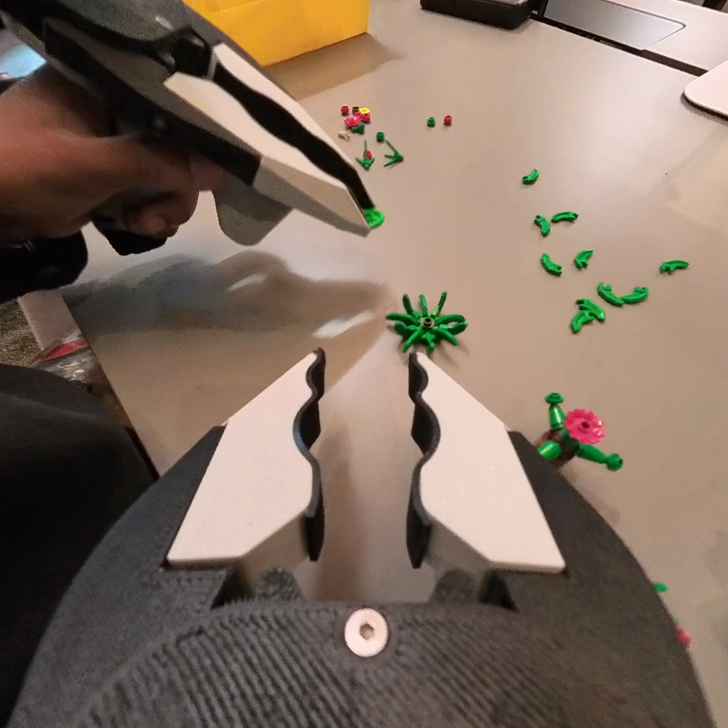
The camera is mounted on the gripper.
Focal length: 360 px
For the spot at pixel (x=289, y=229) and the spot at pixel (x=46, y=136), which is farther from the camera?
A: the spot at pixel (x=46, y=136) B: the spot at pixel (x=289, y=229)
B
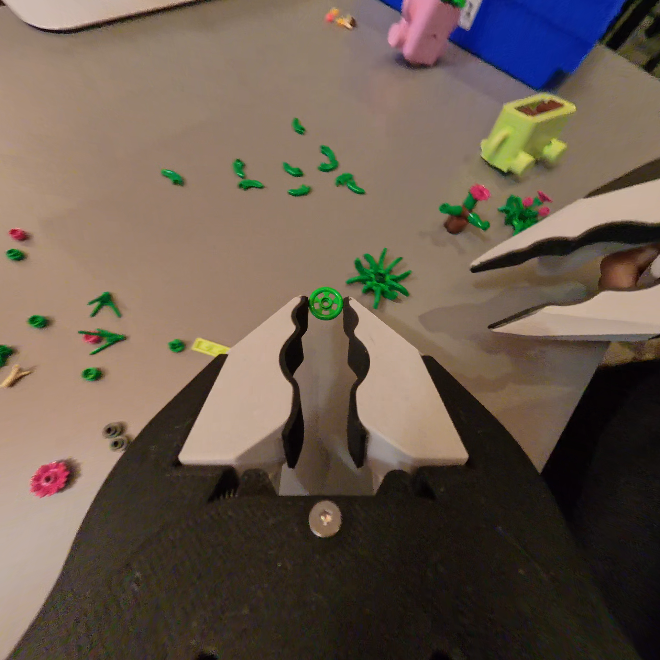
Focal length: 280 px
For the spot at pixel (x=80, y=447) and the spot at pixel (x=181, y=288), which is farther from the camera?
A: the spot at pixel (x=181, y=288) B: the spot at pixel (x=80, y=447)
A
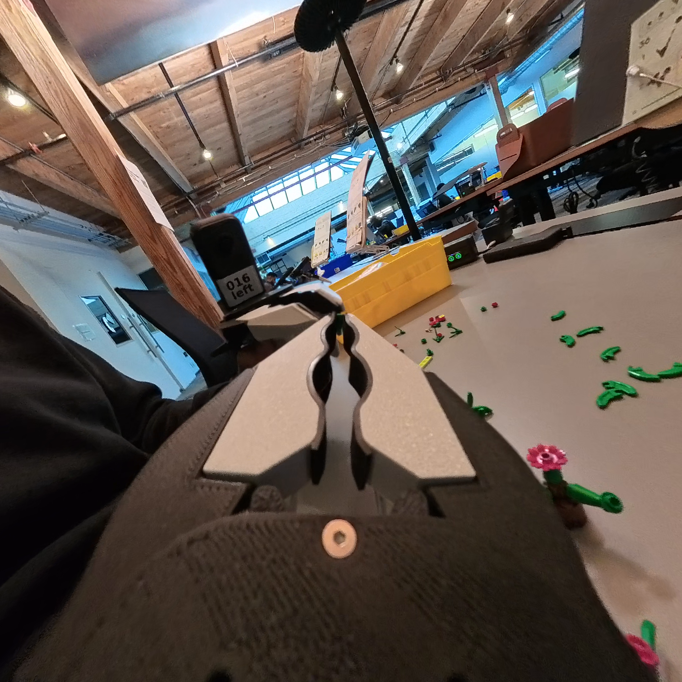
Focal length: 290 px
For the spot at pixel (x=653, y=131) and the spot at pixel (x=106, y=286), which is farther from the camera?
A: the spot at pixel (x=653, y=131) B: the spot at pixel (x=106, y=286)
B
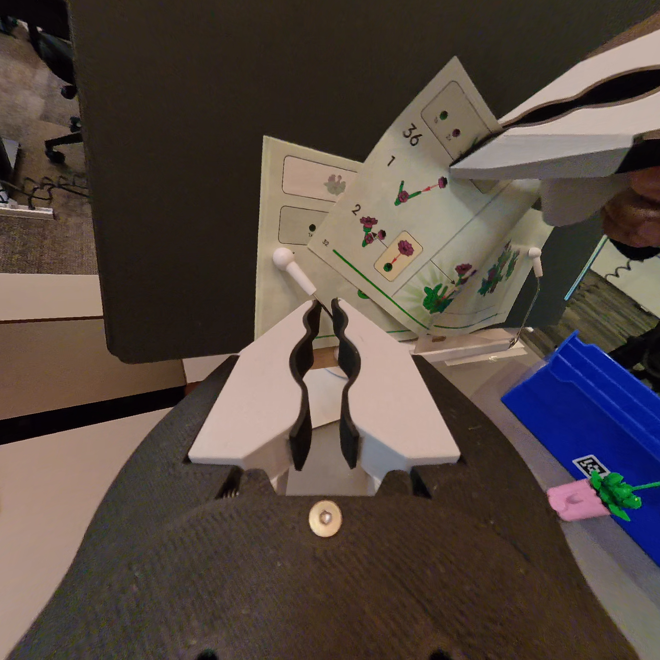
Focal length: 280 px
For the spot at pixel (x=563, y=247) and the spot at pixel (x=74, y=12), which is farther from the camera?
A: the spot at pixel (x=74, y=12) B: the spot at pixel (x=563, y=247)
B
